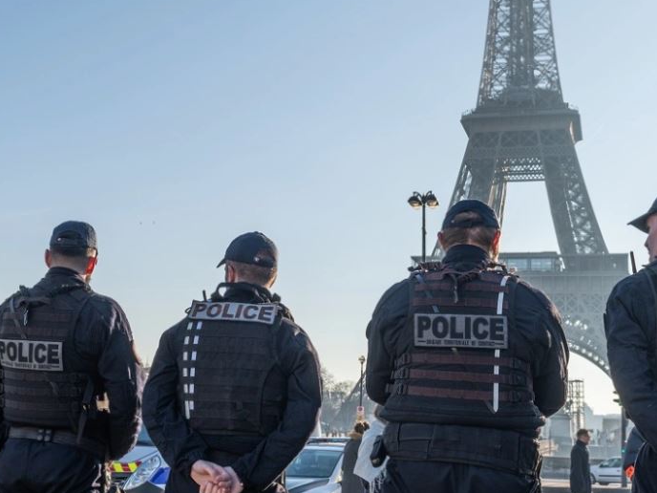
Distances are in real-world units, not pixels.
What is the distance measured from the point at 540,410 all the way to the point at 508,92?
200 ft

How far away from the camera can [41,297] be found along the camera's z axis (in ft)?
16.7

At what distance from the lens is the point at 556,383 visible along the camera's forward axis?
14.4ft

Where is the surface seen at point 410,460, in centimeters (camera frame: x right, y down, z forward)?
(36, 95, 415)

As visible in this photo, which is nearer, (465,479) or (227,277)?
(465,479)

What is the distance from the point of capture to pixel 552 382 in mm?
4387

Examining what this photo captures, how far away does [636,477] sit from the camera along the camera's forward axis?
435cm

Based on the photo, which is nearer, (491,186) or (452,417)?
(452,417)

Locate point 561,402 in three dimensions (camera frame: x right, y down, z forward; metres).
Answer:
(1.09, 0.73, 4.40)

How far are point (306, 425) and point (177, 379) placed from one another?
741 mm

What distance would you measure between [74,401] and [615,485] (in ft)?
124

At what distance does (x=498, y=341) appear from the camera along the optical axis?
4219mm

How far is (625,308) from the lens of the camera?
4.33m

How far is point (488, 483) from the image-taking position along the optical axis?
4.00 metres

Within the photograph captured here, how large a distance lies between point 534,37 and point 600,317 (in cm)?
2017

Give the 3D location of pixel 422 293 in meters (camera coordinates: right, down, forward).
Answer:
(0.44, 0.22, 4.37)

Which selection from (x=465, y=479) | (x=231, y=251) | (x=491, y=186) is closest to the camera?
(x=465, y=479)

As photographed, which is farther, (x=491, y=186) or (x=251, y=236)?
(x=491, y=186)

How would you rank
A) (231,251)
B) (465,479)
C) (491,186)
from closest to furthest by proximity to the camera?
(465,479)
(231,251)
(491,186)

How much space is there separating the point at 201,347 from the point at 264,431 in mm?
533

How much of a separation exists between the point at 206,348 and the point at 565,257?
2304 inches

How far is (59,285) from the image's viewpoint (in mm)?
5162

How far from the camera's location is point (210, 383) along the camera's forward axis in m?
4.64
